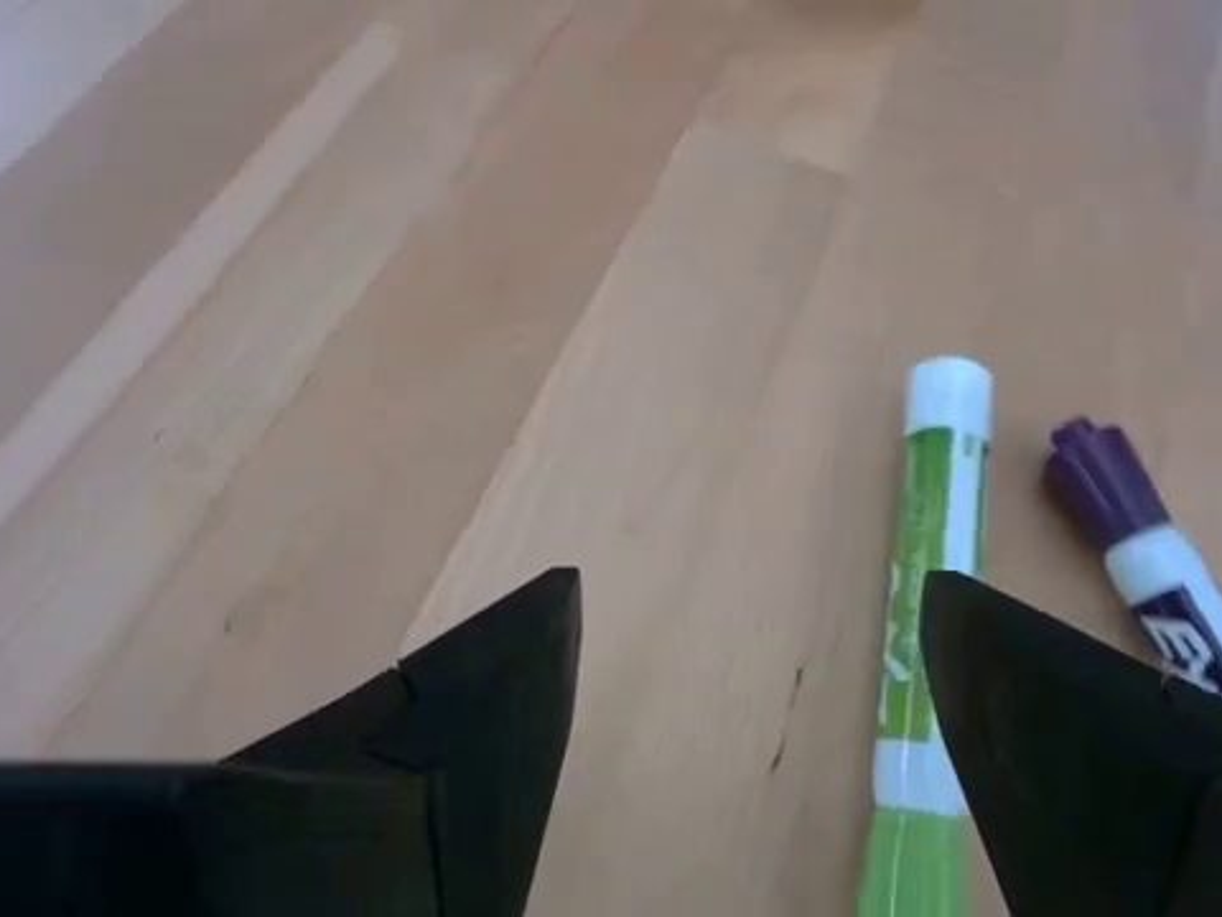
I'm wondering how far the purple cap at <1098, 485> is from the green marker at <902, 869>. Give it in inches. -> ~3.5 in
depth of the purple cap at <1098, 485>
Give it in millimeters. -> ~174 mm
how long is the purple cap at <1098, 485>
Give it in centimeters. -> ~2.7 cm
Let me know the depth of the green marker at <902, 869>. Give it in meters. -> ~0.138 m
